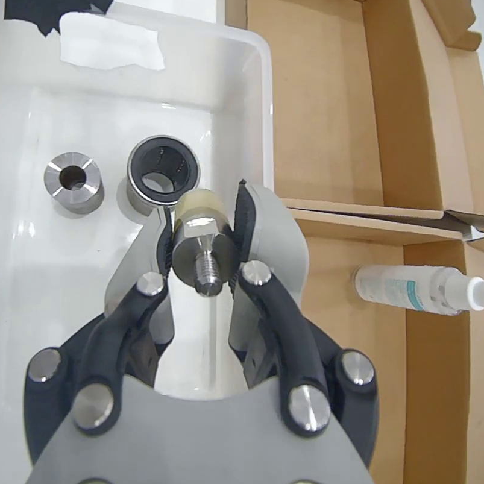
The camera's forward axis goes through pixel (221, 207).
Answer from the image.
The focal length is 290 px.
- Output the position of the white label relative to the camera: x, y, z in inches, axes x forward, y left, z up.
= 8.2, 3.1, 4.8
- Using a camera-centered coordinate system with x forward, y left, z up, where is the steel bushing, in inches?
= 8.5, 4.3, 0.8
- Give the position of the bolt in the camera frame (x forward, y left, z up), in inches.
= 4.2, 0.3, -0.6
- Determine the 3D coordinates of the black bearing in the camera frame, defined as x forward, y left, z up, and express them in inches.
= 9.4, 1.8, 1.2
